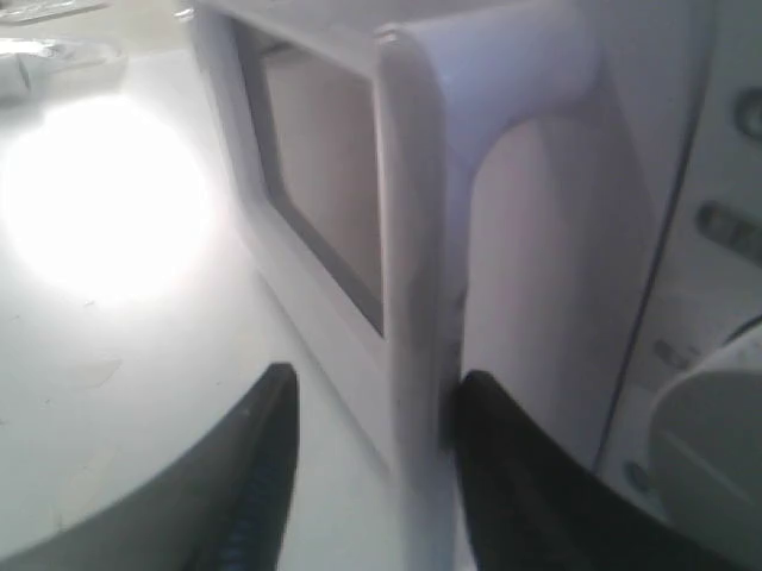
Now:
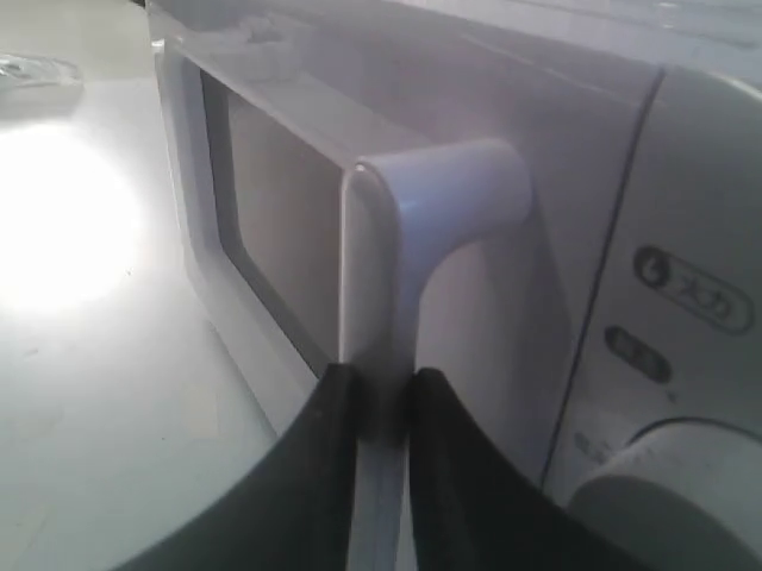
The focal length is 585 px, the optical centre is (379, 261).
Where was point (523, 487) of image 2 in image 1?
on the gripper
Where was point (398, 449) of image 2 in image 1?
moved
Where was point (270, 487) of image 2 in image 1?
on the gripper
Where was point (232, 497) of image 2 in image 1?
on the gripper
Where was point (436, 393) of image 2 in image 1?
on the gripper
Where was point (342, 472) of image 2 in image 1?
on the gripper
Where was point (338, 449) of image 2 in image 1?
on the gripper
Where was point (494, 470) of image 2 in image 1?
on the gripper
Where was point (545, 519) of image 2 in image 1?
on the gripper
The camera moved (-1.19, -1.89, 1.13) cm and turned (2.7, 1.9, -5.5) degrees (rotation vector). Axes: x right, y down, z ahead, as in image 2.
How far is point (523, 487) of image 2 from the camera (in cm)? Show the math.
Match in image 1: it moves with the camera, so can't triangulate
Depth ≈ 7.8 cm
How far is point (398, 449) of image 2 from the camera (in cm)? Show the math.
Match in image 1: it moved, so can't triangulate
Depth ≈ 11.7 cm
